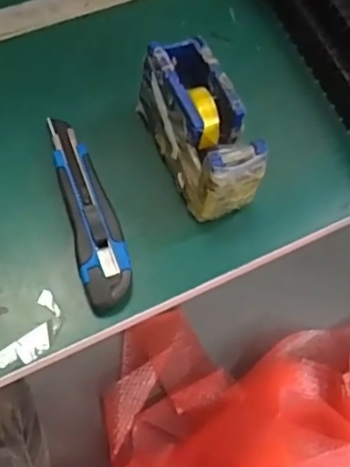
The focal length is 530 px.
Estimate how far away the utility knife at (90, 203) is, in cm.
43.5
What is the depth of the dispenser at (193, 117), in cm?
43.4
